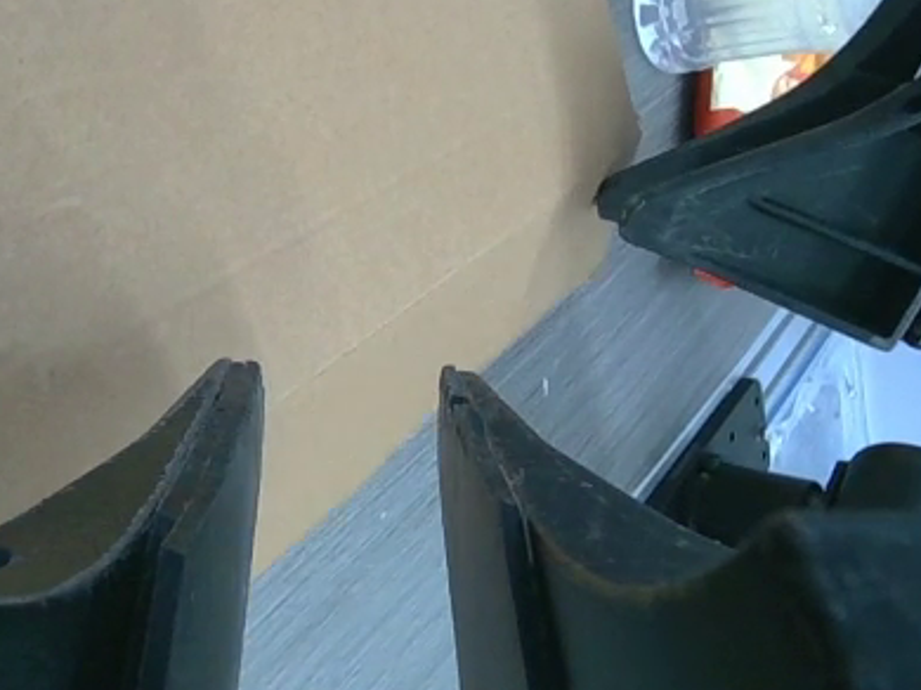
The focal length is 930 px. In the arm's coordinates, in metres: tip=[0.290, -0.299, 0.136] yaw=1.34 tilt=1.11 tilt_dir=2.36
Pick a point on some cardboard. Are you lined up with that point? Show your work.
Cardboard: pixel (90, 48)
Going straight down, the gripper lands at: (174, 359)
Offset right in the image ≈ -0.019 m
Offset up in the image ≈ 0.058 m
Image right, in the arm's axes = (cos(yaw), sin(yaw)) = (cos(1.34), sin(1.34)) = (0.229, 0.973)
Image up, in the arm's axes = (-sin(yaw), cos(yaw)) = (-0.973, 0.229)
Move = offset right * image right + offset up * image up = -0.019 * (0.229, 0.973) + 0.058 * (-0.973, 0.229) = (-0.061, -0.005) m
New position = tip + move = (0.290, -0.299) + (-0.061, -0.005) = (0.229, -0.304) m
Length of the move = sqrt((-0.061)^2 + (-0.005)^2) = 0.061 m
Lined up (within 0.02 m)? 0.061 >= 0.02, so no
